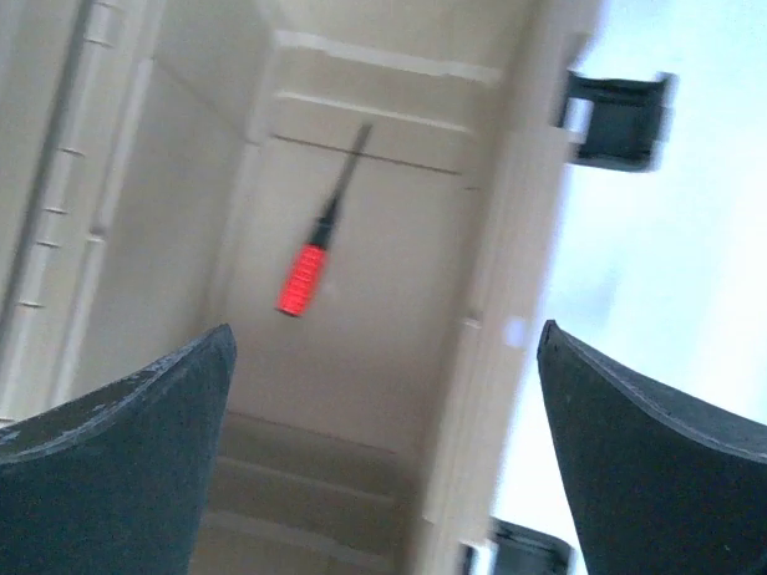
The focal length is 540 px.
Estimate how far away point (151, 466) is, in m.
0.10
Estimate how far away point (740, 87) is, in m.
0.43
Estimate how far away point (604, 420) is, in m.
0.10
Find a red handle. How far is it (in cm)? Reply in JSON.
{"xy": [300, 285], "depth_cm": 42.9}
